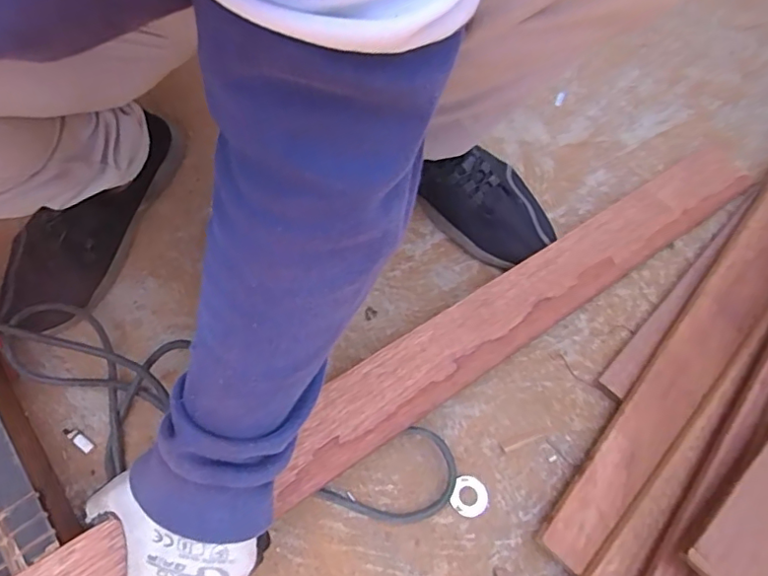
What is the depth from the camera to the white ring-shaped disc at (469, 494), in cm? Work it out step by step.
Edges: (469, 475), (469, 518)
Real size parallel to the image plane ≈ 3.7 cm
Apparent size = 518 − 475 = 43 px
Focal length ≈ 550 px
Distance = focal length × real size / apparent size = 550 × 3.7 / 43 = 47.3 cm
